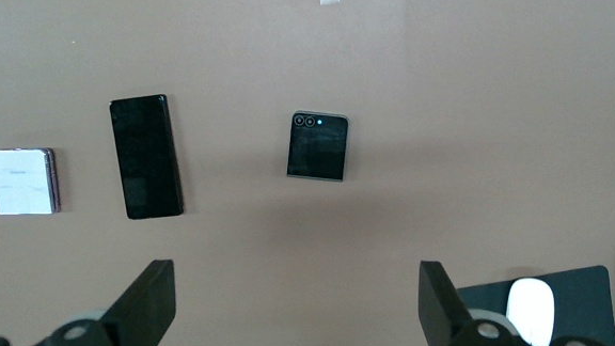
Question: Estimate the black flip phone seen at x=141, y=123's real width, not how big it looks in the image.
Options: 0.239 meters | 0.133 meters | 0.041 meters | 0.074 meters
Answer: 0.074 meters

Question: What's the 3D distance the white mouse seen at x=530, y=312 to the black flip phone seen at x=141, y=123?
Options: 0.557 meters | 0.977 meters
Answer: 0.557 meters

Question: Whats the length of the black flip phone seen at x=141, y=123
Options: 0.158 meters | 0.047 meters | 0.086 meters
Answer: 0.158 meters

